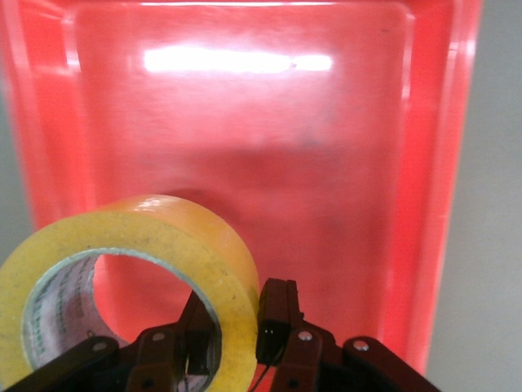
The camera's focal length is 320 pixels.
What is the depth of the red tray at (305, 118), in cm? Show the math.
Physical size ~ 25.9 cm
Edge pixels: (27, 185), (452, 185)
Apparent size = 452 - 27 = 425 px
Distance = focal length * physical size / apparent size = 320 * 25.9 / 425 = 19.5 cm
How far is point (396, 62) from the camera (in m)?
0.195
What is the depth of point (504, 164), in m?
0.217
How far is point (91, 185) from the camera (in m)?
0.214
